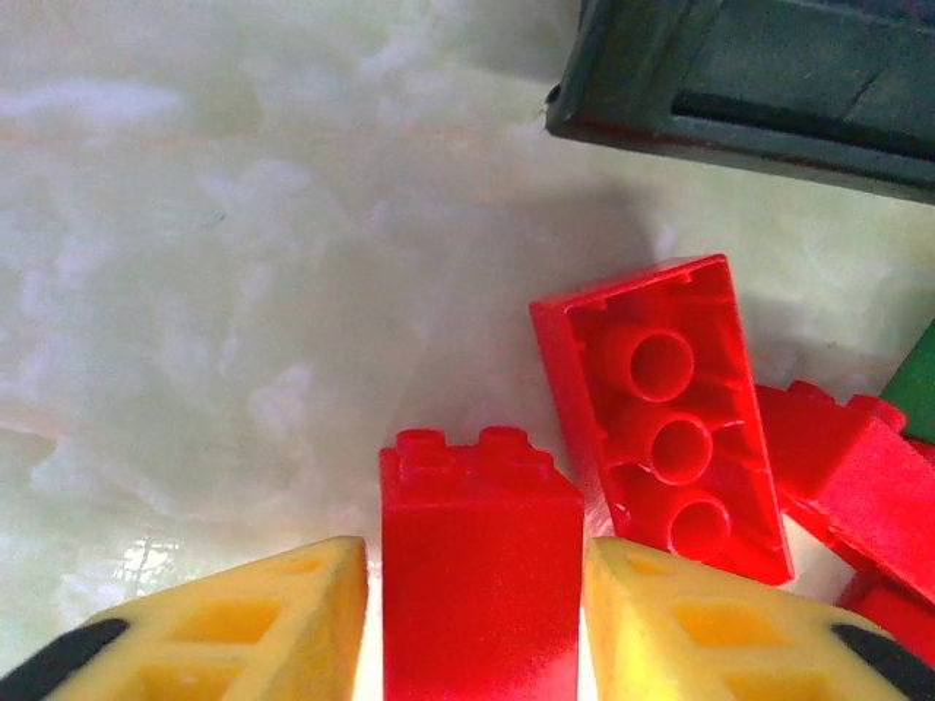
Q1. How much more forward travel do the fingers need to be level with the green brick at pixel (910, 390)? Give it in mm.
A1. The green brick at pixel (910, 390) is 41 millimeters ahead.

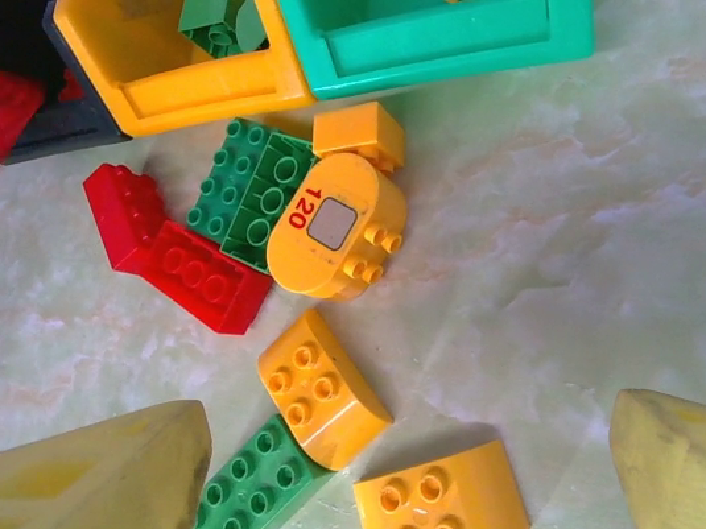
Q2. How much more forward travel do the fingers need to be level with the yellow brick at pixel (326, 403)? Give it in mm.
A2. The yellow brick at pixel (326, 403) is 87 millimeters ahead.

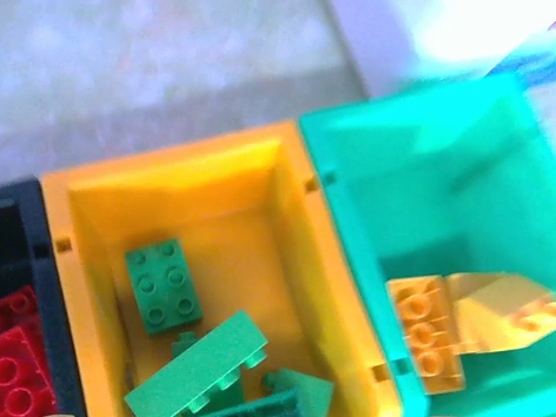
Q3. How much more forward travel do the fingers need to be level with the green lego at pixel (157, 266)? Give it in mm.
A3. The green lego at pixel (157, 266) is 153 millimeters ahead.

